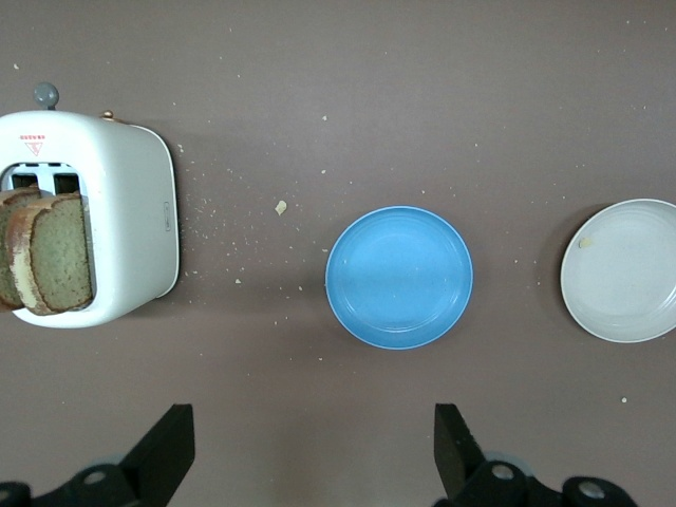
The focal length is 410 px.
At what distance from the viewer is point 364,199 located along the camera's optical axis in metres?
0.559

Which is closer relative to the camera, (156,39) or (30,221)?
(30,221)

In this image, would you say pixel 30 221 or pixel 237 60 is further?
pixel 237 60

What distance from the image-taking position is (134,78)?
1.757 ft

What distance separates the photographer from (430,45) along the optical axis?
1.721 ft

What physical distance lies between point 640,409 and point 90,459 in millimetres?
842

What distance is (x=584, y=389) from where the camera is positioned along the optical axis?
0.600m

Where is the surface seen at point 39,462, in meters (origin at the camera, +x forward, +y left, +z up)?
(0.634, 0.470, -0.318)

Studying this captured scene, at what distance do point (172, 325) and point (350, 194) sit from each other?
31.9 centimetres

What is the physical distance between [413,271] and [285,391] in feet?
0.849

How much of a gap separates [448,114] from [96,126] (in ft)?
1.353

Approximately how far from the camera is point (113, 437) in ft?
2.052

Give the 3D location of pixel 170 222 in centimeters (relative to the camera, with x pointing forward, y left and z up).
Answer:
(53.2, 22.3, 4.7)

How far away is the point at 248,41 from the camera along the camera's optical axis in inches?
20.72

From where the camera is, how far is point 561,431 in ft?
2.010

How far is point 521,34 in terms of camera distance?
0.521 m

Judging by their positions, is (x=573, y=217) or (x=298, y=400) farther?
(x=298, y=400)

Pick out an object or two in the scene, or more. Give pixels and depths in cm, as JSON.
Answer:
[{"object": "beige plate", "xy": [624, 270], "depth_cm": 55.5}, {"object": "blue plate", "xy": [399, 276], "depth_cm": 57.1}]
